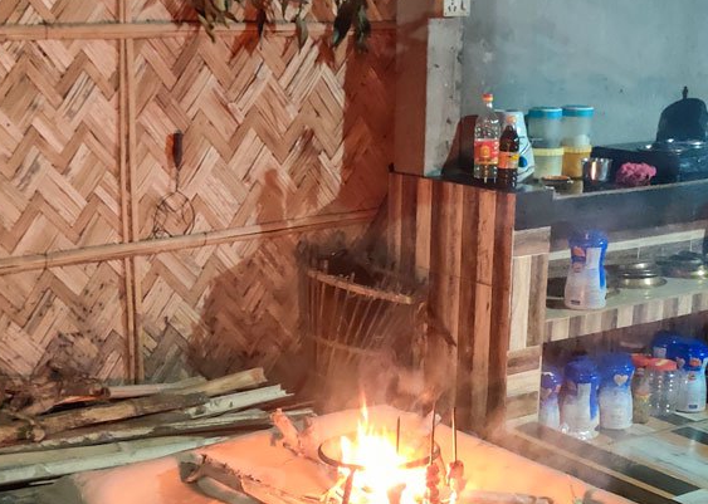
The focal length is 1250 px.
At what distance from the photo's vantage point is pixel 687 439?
586cm

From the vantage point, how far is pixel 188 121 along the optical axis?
5289 mm

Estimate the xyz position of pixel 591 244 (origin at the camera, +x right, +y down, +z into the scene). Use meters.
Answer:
(1.06, -0.03, 5.64)

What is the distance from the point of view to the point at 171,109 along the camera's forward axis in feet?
17.2

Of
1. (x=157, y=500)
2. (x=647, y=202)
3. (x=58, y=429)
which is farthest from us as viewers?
(x=647, y=202)

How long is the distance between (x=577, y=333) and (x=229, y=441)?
206cm

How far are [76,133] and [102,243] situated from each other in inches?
18.4

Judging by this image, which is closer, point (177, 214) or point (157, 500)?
point (157, 500)

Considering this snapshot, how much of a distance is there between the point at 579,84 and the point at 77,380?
2.86 meters

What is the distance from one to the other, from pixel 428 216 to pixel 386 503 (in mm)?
2261

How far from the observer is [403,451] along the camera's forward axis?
153 inches

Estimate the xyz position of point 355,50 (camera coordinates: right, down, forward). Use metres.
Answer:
(0.00, -0.91, 5.74)

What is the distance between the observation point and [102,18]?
196 inches

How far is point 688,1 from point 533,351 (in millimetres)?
2214

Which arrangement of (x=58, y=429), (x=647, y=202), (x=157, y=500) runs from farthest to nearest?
1. (x=647, y=202)
2. (x=58, y=429)
3. (x=157, y=500)

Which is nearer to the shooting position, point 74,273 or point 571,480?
point 571,480

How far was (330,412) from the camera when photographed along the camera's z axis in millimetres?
4860

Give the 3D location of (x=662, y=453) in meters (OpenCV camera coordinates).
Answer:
(1.39, 0.91, 5.65)

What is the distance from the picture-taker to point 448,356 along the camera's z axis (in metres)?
5.69

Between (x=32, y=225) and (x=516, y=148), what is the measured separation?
2.11 m

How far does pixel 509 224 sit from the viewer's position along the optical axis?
5341mm

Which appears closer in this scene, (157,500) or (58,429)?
(157,500)

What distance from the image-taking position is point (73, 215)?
16.6ft
